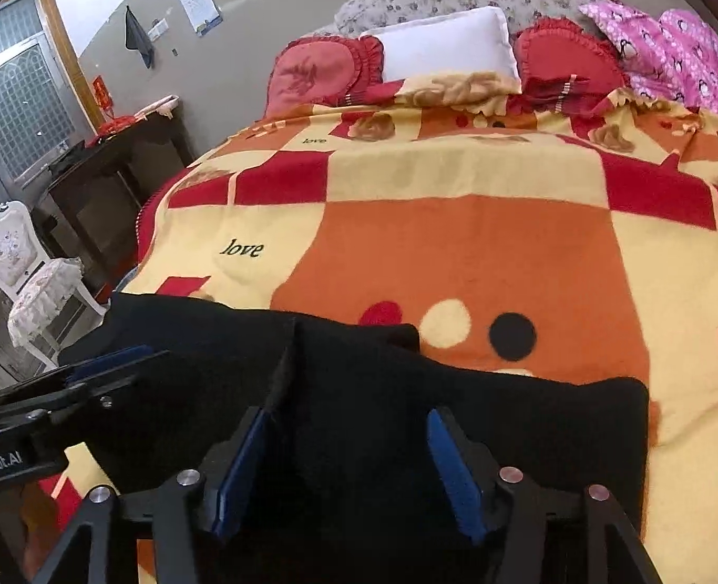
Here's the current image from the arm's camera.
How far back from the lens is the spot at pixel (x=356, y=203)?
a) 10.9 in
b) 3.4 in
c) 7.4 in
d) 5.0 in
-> a
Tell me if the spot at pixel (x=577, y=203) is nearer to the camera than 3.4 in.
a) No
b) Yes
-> a
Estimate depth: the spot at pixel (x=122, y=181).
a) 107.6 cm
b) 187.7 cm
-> b
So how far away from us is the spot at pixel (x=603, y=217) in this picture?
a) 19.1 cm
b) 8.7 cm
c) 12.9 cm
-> a
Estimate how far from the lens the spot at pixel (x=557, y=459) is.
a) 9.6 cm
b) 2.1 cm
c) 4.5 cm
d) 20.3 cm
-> a
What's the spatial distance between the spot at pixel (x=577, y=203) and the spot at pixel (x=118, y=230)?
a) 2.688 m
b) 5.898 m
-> a
